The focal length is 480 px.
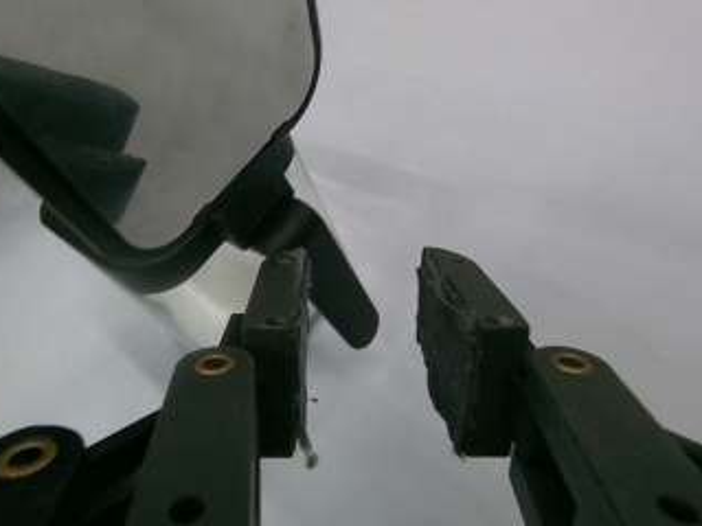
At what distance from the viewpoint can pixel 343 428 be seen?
16.6 cm

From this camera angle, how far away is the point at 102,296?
0.243m

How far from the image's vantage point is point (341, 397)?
17.3 cm

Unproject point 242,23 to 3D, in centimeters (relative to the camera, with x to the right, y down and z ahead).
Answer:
(-2.2, -4.8, 9.3)

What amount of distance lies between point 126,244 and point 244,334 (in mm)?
38

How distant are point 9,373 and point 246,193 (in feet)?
0.639

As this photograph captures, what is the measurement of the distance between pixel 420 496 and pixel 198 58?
0.134 m

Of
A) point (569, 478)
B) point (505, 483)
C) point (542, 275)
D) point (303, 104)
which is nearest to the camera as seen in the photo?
point (569, 478)

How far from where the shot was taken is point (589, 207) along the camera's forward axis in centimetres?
19.2

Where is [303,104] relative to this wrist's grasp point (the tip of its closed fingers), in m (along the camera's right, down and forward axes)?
(-0.015, -0.047, 0.009)

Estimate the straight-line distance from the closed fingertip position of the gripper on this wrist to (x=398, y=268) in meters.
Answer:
0.089

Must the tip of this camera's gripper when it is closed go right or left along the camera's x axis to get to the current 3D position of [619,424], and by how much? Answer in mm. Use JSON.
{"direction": "right", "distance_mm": 30}

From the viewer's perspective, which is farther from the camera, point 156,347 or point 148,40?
point 156,347

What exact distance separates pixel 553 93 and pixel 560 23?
2.47 inches

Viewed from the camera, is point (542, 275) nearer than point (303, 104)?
No

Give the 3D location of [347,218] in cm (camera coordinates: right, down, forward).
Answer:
(-0.2, -2.1, 22.6)

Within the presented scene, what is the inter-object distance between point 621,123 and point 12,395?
12.11 inches

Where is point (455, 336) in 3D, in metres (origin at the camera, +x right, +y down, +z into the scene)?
(0.018, 0.013, 0.083)

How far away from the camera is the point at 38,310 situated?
0.252 metres

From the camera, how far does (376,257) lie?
8.14 inches

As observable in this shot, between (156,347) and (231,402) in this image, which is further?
(156,347)

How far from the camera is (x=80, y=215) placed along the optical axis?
0.269 ft

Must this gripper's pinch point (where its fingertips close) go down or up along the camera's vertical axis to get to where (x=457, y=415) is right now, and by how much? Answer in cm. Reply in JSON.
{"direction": "down", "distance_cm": 2.0}

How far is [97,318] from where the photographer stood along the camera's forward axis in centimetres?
23.4

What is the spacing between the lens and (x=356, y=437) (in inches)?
6.41

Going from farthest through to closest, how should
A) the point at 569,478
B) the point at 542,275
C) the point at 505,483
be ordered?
the point at 542,275
the point at 505,483
the point at 569,478
